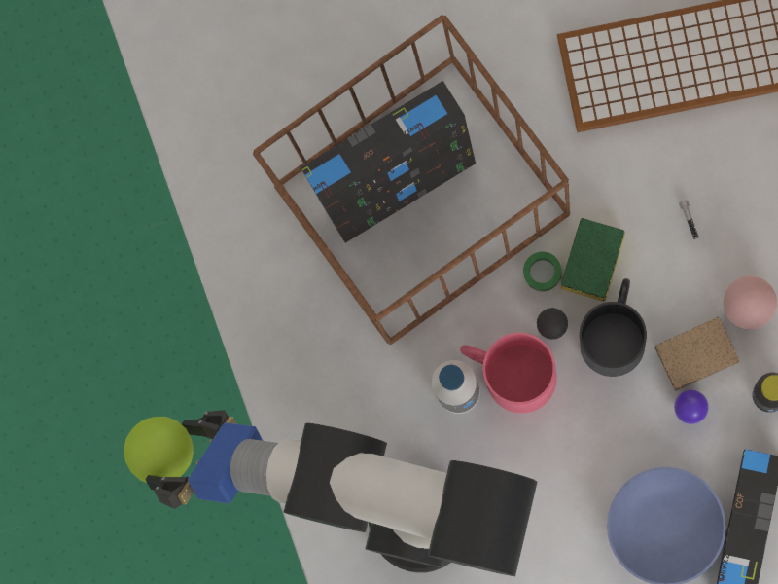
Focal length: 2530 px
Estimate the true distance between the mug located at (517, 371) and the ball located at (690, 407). around 0.22 m
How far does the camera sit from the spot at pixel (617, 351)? around 3.19 m
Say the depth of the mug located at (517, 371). around 3.20 m
